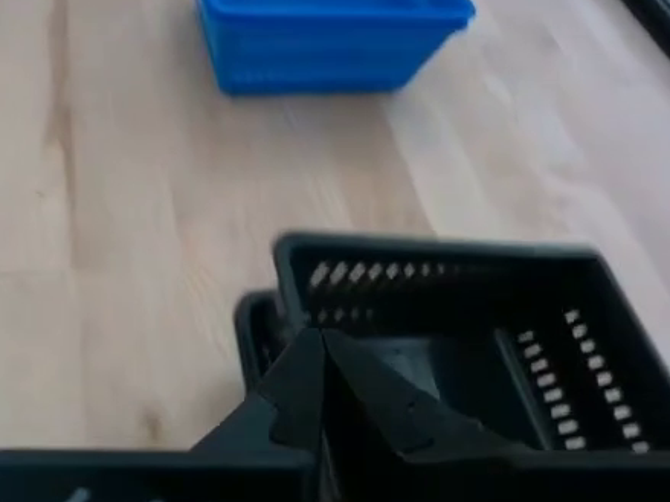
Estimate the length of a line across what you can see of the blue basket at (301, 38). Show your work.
Actual size ≈ 13.3 cm
Edges: (206, 39), (446, 39)
Size in pixels = 446 − 206 = 240 px
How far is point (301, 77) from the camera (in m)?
0.281
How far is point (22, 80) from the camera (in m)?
0.263
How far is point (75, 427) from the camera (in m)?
0.183
